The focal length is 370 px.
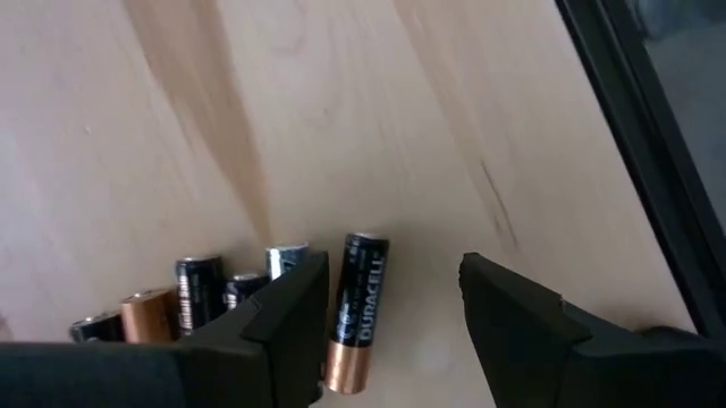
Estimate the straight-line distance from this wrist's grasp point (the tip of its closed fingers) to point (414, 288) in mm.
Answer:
21

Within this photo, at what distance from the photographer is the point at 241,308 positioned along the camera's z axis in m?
0.070

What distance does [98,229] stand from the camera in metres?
0.120

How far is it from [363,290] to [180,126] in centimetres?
8.1

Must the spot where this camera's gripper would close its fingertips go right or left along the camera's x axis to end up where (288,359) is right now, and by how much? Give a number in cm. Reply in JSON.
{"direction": "left", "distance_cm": 2.4}

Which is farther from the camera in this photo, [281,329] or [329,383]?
[329,383]

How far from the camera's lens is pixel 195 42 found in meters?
0.121

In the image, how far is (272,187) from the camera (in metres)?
0.123

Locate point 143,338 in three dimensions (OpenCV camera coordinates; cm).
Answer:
(-6.9, 4.1, 11.4)

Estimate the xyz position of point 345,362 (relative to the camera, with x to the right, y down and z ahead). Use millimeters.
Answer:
(-6, 47, 110)

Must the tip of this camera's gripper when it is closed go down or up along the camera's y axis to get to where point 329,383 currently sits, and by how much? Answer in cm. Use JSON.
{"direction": "down", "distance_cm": 3.5}

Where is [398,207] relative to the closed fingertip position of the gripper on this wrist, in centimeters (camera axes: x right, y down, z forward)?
(0.1, -1.9, 1.7)

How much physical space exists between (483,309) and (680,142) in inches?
4.15

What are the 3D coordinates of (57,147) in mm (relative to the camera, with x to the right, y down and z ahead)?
(-101, -19, 119)

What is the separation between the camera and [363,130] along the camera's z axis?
0.125m

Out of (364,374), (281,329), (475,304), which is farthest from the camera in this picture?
(364,374)

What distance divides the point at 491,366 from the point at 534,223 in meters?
0.062

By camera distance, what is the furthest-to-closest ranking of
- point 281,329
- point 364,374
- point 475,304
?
point 364,374, point 475,304, point 281,329

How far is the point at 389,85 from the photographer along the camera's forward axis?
0.410 ft

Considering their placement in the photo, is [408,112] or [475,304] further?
[408,112]

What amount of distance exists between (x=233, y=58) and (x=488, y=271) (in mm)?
104

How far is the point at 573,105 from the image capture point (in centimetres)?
12.9

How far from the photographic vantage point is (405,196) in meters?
0.126

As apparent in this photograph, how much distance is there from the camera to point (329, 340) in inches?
4.49

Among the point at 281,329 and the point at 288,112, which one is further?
the point at 288,112

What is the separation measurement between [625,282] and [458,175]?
0.073 meters

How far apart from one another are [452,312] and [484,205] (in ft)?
0.127
